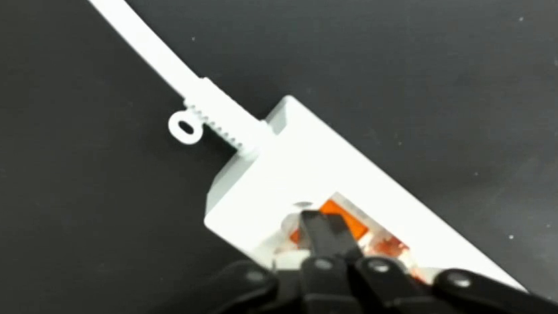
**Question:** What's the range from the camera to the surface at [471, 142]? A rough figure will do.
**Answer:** around 204 mm

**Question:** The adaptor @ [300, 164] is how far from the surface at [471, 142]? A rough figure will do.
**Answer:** around 79 mm

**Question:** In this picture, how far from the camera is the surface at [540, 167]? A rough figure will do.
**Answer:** around 209 mm

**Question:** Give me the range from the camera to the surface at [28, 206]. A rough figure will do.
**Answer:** around 211 mm

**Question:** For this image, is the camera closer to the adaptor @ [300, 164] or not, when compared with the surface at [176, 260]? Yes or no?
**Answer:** yes

